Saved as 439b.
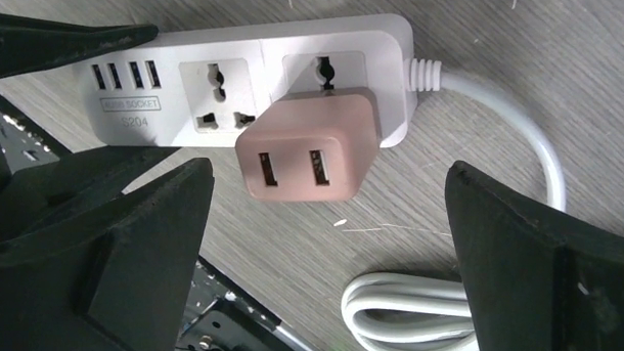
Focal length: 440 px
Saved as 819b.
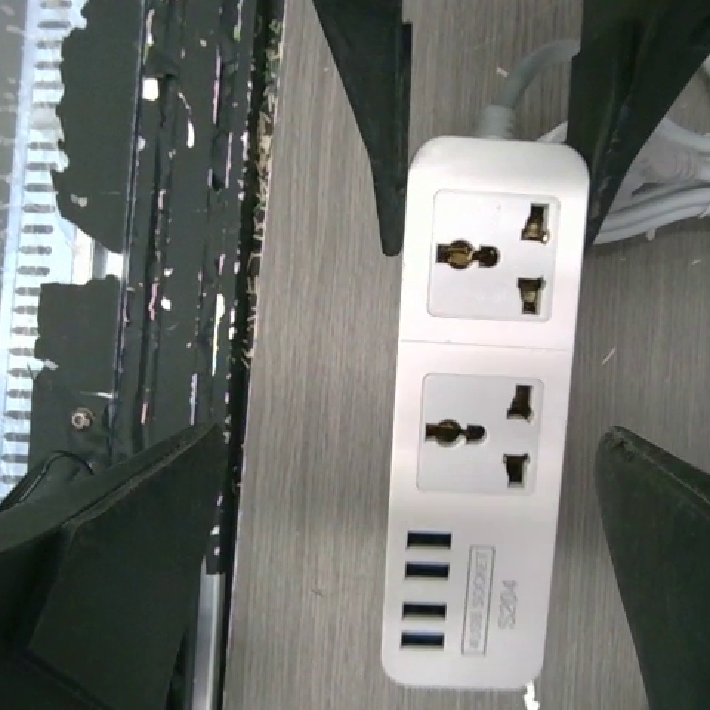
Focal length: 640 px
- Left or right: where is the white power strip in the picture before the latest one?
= left
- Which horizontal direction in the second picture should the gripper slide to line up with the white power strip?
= right
